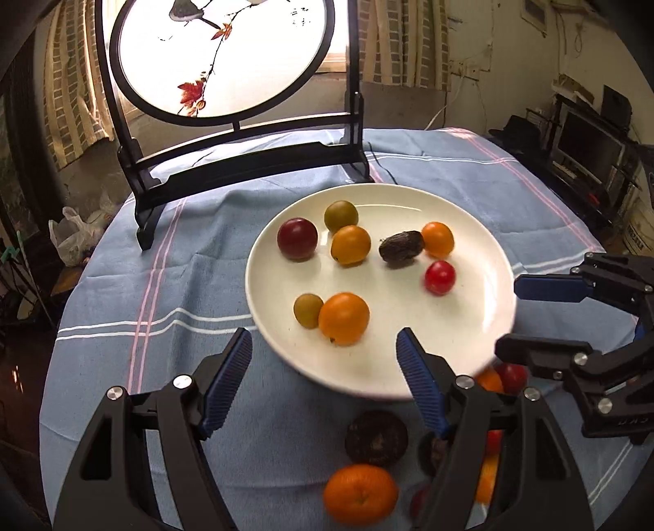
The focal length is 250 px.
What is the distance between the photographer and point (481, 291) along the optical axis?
0.687ft

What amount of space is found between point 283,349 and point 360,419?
2.80 inches

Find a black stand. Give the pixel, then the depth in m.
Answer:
(245,163), 0.332 m

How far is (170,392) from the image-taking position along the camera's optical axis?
0.214ft

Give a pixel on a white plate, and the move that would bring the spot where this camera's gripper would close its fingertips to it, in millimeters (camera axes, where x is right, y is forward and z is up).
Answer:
(470, 238), offset (165, 116, 68)

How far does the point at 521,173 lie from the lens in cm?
39.7

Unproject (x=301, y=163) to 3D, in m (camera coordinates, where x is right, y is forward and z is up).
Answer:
(-0.033, 0.352, 0.158)

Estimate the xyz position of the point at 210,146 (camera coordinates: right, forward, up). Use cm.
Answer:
(-15.7, 29.5, 17.1)

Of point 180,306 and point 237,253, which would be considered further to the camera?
point 237,253

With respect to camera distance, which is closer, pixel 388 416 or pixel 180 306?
pixel 388 416

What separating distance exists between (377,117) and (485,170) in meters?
0.70

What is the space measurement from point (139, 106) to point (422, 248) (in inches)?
15.22

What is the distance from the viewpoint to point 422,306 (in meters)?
0.21

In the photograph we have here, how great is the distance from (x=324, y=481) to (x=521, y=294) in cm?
18.2

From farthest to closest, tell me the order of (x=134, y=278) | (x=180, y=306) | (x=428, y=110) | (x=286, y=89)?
1. (x=428, y=110)
2. (x=286, y=89)
3. (x=134, y=278)
4. (x=180, y=306)

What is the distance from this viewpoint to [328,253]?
0.864 ft

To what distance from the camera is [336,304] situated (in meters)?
0.18

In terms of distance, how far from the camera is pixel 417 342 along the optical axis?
100 millimetres

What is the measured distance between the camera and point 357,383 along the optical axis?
0.489 feet
